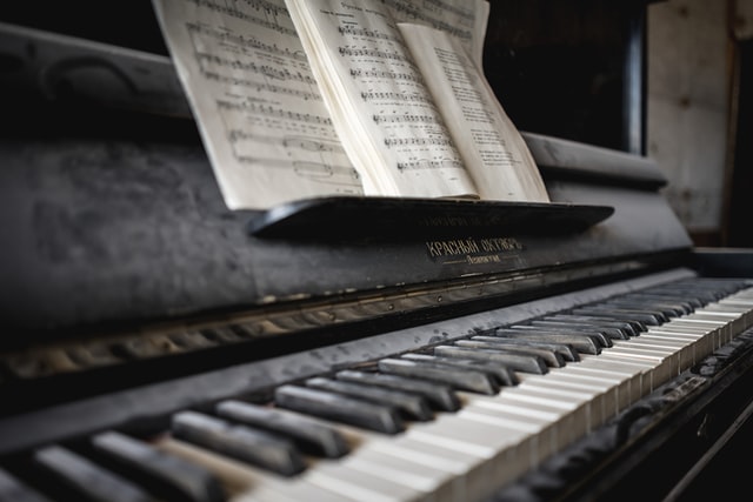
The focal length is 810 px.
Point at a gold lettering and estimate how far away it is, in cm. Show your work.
Location: (473, 248)
Edges: (426, 249), (522, 247)
Apparent size = sqrt((522 - 426)^2 + (249 - 247)^2) = 96 px
Actual size: about 9.2 cm
Distance = focal length * actual size / apparent size = 810 * 9.2 / 96 = 77.6 cm
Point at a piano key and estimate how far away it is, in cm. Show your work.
Location: (239, 442)
Edges: (172, 420), (305, 464)
Apparent size = sqrt((305 - 172)^2 + (464 - 420)^2) = 140 px
Actual size: about 7.7 cm
Distance = focal length * actual size / apparent size = 810 * 7.7 / 140 = 44.5 cm
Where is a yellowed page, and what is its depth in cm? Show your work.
Location: (474, 118)
Edges: (413, 24), (526, 200)
Apparent size = sqrt((526 - 413)^2 + (200 - 24)^2) = 209 px
Actual size: about 21.2 cm
Distance = focal length * actual size / apparent size = 810 * 21.2 / 209 = 82.2 cm
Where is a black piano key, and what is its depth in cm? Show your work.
Location: (287, 427)
Edges: (219, 403), (348, 448)
Apparent size = sqrt((348 - 219)^2 + (448 - 403)^2) = 137 px
Actual size: about 7.8 cm
Distance = focal length * actual size / apparent size = 810 * 7.8 / 137 = 46.1 cm
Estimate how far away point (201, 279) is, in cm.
55.8
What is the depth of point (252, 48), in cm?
64.4
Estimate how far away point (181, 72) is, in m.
0.583
